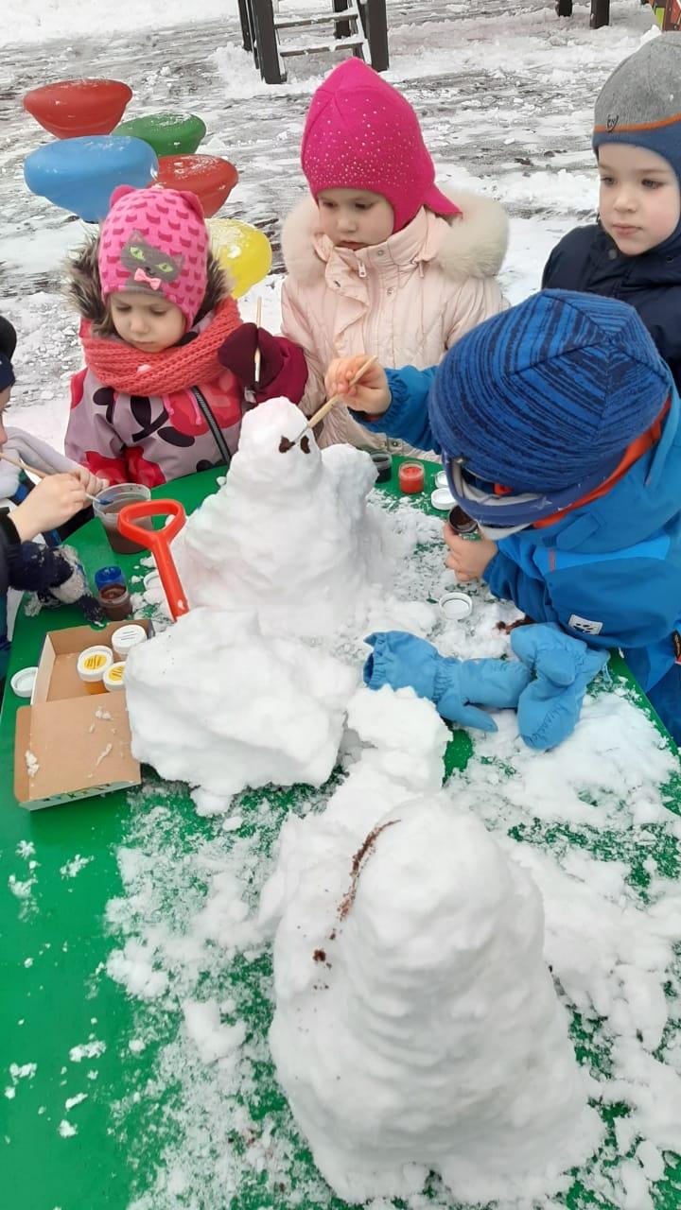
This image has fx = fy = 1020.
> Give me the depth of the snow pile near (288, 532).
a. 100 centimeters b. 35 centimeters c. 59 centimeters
a.
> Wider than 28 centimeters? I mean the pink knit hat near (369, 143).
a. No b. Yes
a.
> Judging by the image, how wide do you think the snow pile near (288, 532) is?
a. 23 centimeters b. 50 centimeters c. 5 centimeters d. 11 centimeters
a.
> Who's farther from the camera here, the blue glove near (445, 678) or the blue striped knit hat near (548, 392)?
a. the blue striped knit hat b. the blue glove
b.
